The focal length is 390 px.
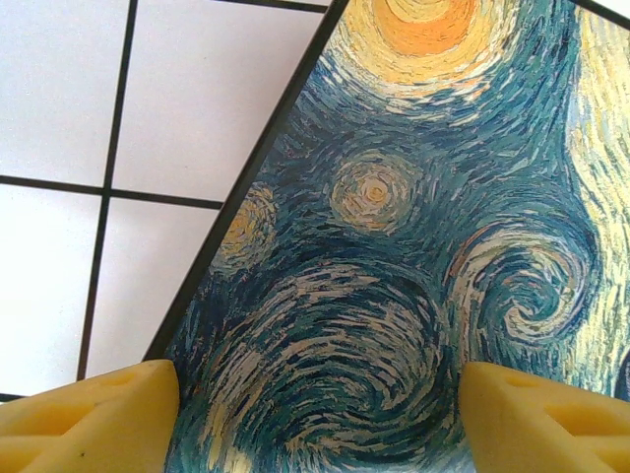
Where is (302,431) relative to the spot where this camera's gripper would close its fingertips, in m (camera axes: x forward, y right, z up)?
(0.003, -0.004, -0.014)

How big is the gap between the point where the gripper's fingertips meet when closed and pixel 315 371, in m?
0.004

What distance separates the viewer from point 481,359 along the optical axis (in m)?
0.098

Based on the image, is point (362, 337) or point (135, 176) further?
point (135, 176)

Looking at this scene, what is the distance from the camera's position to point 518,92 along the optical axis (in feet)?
0.337

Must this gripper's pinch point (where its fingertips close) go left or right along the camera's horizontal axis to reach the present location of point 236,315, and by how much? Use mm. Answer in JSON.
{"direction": "left", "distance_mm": 20}

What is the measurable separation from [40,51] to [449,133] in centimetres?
19.5

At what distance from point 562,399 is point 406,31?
94 millimetres

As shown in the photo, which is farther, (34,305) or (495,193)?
(34,305)

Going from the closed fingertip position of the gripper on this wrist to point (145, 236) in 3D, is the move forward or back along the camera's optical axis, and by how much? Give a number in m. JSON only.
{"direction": "forward", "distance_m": 0.088}

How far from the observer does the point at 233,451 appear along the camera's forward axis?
96 millimetres

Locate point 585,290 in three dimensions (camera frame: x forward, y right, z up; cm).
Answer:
(9.9, 7.0, -1.3)

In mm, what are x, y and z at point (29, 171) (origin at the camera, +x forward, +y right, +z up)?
(182, -134, 32)

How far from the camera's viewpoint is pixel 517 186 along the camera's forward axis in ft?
0.332

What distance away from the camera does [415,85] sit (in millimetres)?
103

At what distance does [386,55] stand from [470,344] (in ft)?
0.257

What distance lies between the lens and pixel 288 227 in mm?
99

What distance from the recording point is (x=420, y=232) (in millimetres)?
101

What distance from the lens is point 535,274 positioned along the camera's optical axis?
10.0cm

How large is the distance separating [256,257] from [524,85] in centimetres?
8.4

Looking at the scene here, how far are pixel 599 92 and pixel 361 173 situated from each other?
0.068 meters

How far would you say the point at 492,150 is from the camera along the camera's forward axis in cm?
10.2

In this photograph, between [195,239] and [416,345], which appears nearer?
[416,345]

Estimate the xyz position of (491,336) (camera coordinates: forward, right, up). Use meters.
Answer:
(0.099, 0.046, -0.025)

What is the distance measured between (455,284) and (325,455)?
5.4 centimetres
